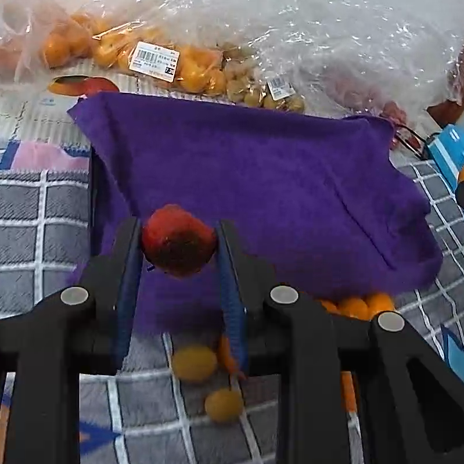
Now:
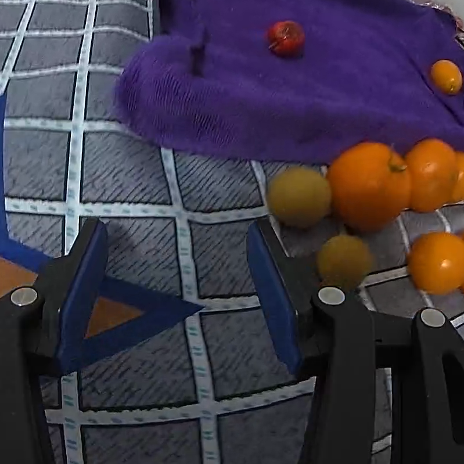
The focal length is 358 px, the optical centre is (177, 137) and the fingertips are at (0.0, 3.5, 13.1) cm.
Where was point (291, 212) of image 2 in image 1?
[188, 373]
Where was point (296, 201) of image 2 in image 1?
[188, 369]
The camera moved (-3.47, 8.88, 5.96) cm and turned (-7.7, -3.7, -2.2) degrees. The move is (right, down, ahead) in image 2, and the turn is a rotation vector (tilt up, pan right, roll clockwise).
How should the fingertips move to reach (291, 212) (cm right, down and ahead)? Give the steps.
Match in image 1: (188, 373)
Lens distortion: too large to triangulate
Depth ≈ 14.0 cm
Right of the camera ≈ 4.7 cm
Down from the camera ≈ 3.1 cm
From the fingertips = (right, down, depth) - fingertips = (4.7, 3.1, 14.0) - (0.0, 3.5, 13.1) = (4.7, -0.4, 0.9) cm
Between the fingers? maybe
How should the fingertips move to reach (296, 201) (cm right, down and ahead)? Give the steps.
Match in image 1: (188, 369)
Lens distortion: too large to triangulate
Depth ≈ 14.0 cm
Right of the camera ≈ 4.9 cm
Down from the camera ≈ 2.6 cm
From the fingertips = (right, down, depth) - fingertips = (4.9, 2.6, 14.0) - (0.0, 3.5, 13.1) = (4.9, -0.9, 0.9) cm
Between the fingers? maybe
